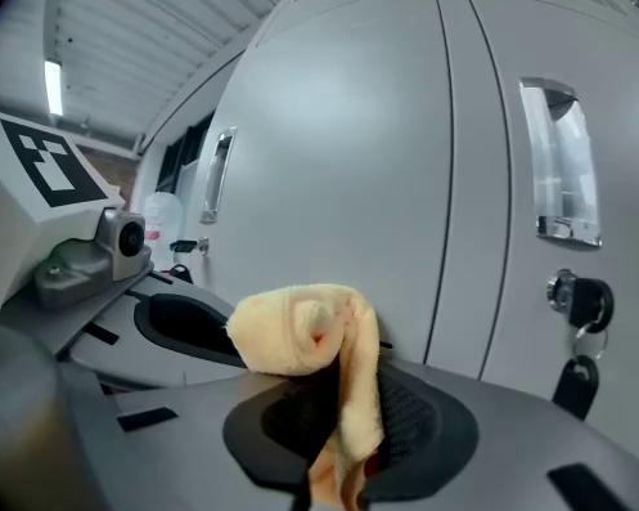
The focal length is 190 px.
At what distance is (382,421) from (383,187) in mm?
123

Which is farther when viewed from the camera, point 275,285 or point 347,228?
point 275,285

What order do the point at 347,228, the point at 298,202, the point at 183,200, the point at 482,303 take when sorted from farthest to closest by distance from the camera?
the point at 183,200, the point at 298,202, the point at 347,228, the point at 482,303

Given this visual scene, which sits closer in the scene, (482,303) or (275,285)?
(482,303)

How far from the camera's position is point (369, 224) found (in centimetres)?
10.6

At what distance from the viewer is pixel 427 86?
0.088 meters

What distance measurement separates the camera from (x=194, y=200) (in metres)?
0.229

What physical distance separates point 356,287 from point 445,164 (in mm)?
85

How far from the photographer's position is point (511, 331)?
0.063 m

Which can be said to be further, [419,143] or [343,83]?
[343,83]

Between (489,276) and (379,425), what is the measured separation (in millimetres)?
89

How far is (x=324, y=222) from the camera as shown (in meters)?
0.122

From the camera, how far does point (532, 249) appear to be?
0.196ft

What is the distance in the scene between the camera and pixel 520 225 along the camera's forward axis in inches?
2.50

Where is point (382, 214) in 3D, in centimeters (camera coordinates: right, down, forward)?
(3.4, -2.3, 10.3)

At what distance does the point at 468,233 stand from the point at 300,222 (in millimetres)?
102

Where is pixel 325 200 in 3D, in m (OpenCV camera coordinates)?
(0.004, -0.035, 0.123)

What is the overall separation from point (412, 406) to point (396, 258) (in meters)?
0.070

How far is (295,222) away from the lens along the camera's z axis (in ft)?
0.444

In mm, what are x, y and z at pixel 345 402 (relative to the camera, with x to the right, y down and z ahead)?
(10, 70, 79)

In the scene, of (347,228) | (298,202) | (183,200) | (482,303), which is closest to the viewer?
(482,303)

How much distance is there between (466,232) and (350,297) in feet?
0.227

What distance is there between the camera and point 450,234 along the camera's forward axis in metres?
0.083
